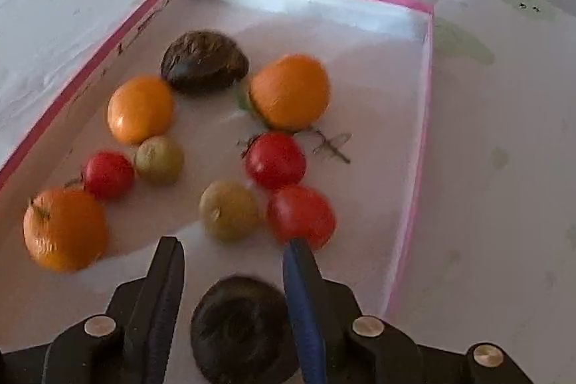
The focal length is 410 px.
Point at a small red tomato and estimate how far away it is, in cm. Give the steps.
Location: (276, 163)
Edge pixels: (245, 167), (303, 152)
Size in the image = √((303 − 245)² + (167 − 152)²) = 60 px
True size ≈ 2.7 cm
Depth = focal length × true size / size in the image = 410 × 2.7 / 60 = 18.4 cm
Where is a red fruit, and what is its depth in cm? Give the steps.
Location: (106, 172)
Edge pixels: (107, 151), (107, 199)
Size in the image = 199 − 151 = 48 px
True size ≈ 2.4 cm
Depth = focal length × true size / size in the image = 410 × 2.4 / 48 = 20.5 cm
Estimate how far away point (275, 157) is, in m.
0.186
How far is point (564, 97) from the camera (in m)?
0.221
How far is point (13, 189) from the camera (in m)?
0.197
